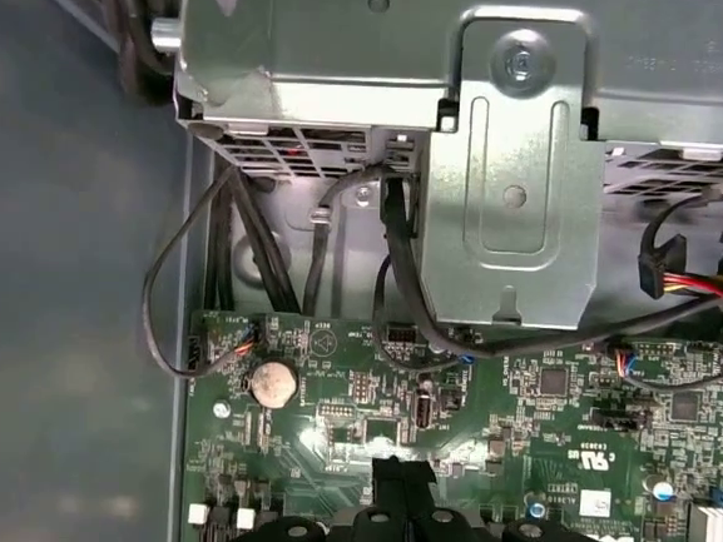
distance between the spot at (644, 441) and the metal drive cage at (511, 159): 16 cm.
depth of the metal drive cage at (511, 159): 14 cm.
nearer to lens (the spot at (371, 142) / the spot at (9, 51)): The spot at (9, 51).
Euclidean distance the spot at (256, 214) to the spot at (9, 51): 12 cm.
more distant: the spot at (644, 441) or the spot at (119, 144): The spot at (644, 441).
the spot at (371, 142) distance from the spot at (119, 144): 8 cm.
